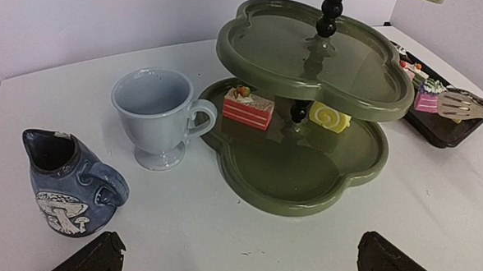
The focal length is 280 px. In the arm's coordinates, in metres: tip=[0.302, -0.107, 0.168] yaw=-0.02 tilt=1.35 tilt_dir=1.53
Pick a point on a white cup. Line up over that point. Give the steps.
White cup: at (152, 98)
Going straight down, the gripper lands: below the picture
Error right in the picture ≈ -0.096 m
Error up in the picture ≈ 0.219 m
Picture right, in the arm's axes = (cos(yaw), sin(yaw)) = (cos(-0.02), sin(-0.02)) = (1.000, -0.020)
Picture up, in the arm's axes = (-sin(yaw), cos(yaw)) = (0.020, 1.000)
Move = error right * picture right + error up * picture up = -0.096 * (1.000, -0.020) + 0.219 * (0.020, 1.000) = (-0.092, 0.221) m
Target = tip + move = (0.302, -0.107) + (-0.092, 0.221) = (0.210, 0.114) m
Distance to move = sqrt((-0.092)^2 + 0.221^2) = 0.239 m
Lined up to begin with (within 0.02 m)? 0.239 >= 0.02, so no
